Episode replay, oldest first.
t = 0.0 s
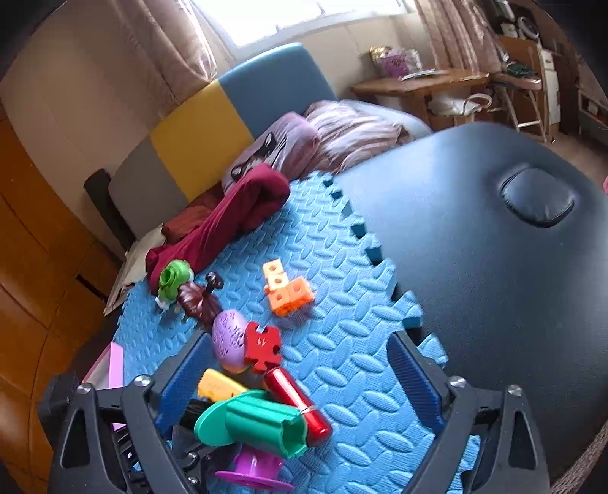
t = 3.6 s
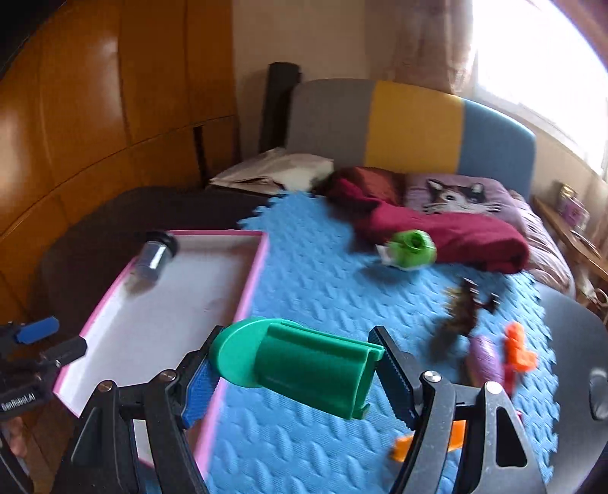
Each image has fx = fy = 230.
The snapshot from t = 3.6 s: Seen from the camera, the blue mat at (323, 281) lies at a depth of 280 mm.
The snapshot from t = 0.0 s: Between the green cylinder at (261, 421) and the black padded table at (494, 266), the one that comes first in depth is the green cylinder.
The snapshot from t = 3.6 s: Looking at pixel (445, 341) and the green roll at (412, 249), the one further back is the green roll at (412, 249).
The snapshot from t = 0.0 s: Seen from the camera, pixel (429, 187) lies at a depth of 261 mm.
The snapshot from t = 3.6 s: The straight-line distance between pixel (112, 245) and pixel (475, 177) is 1082 mm.
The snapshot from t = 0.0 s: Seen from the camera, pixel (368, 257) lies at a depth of 232 mm.
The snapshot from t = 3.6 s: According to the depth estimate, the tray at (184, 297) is 254 mm from the camera.
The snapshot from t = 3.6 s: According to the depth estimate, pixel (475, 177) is 600 mm from the camera.
